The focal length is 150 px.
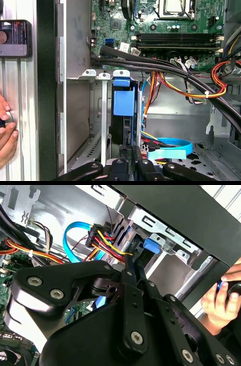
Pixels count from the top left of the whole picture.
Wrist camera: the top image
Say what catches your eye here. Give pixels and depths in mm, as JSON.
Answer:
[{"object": "disk", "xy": [124, 104], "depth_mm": 155}]

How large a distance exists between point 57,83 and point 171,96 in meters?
0.228

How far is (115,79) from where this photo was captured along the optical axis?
15.2 centimetres

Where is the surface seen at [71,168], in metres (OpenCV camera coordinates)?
(-0.061, 0.094, 0.184)

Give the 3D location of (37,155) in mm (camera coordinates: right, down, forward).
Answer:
(-196, 150, 348)

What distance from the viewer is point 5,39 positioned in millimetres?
319

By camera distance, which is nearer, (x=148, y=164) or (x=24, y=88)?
(x=148, y=164)

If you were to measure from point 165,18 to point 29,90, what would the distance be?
12.80 inches

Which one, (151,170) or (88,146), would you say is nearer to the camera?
(151,170)

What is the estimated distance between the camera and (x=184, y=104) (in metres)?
0.302

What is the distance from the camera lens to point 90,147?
9.54 inches

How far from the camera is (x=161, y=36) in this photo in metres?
0.273

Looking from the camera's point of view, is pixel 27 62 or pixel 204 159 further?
pixel 27 62

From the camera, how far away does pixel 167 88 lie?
0.997 feet

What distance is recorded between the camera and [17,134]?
0.346 metres

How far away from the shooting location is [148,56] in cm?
27.4

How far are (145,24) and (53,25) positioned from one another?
191 mm

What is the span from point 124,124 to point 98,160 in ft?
0.264
